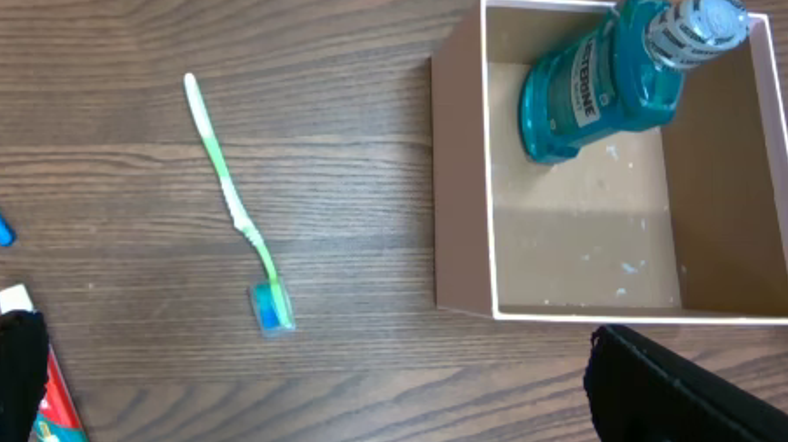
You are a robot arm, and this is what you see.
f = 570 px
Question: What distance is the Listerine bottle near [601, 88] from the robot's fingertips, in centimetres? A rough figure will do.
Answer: 28 centimetres

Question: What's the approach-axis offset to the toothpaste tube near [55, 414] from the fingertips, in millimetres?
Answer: 161 millimetres

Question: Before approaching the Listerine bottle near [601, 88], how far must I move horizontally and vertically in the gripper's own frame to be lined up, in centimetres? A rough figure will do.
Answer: Right 16 centimetres, down 4 centimetres

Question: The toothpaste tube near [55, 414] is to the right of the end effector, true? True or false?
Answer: False

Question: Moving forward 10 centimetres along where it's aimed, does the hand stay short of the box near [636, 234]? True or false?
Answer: True

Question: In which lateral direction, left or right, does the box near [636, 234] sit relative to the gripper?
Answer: Right

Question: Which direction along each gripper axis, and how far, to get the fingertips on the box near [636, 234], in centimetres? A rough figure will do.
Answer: Right 24 centimetres, down 17 centimetres, forward 27 centimetres

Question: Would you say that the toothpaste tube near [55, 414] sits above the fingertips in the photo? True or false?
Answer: False

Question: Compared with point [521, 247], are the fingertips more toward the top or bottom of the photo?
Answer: Bottom

